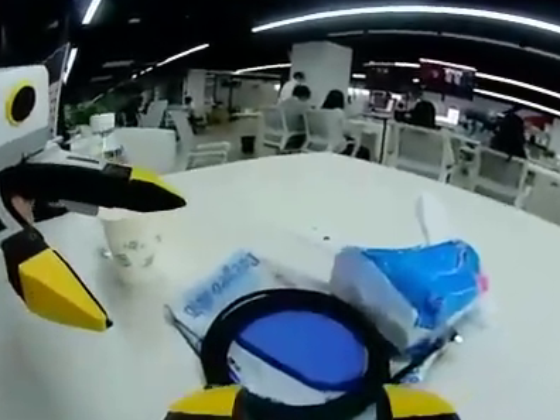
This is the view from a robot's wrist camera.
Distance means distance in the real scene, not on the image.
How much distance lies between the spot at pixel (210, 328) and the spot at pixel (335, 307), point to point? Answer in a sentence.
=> The real-world distance between the spot at pixel (210, 328) and the spot at pixel (335, 307) is approximately 0.1 m.
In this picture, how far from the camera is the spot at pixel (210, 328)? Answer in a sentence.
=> The scene depth at the spot at pixel (210, 328) is 0.2 m.
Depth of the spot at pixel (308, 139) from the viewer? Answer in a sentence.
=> Looking through the camera, the spot at pixel (308, 139) is about 3.6 m away.
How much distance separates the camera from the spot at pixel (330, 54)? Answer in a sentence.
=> The camera sees the spot at pixel (330, 54) at a depth of 5.0 m.
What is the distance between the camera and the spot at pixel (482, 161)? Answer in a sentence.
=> The spot at pixel (482, 161) appears at a camera distance of 2.1 m.
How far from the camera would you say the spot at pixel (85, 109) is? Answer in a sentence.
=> Measured from the camera, the spot at pixel (85, 109) is 2.5 m away.
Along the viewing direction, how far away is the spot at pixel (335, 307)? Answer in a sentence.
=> The scene depth at the spot at pixel (335, 307) is 0.2 m.
